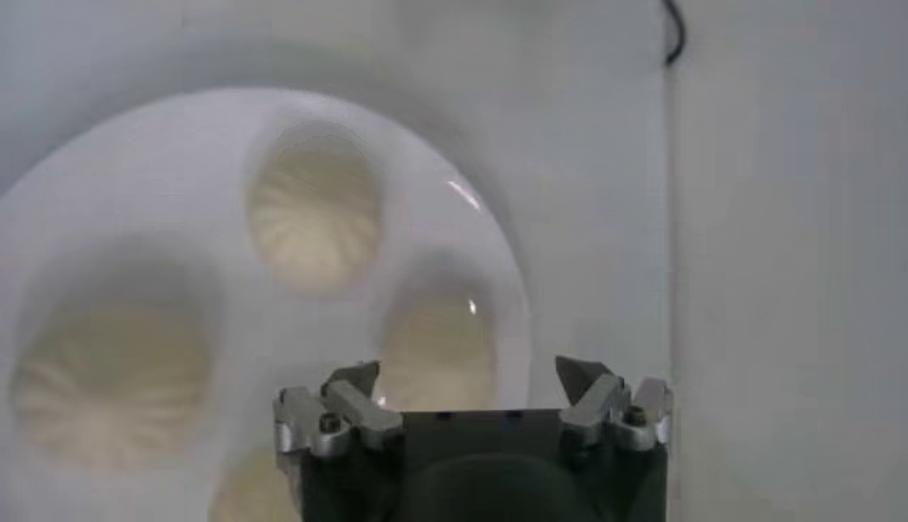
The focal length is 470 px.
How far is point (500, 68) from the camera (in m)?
0.371
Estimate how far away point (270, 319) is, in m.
0.286
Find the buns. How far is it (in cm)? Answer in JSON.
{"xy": [314, 210], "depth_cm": 29.8}
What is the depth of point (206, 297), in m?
0.271
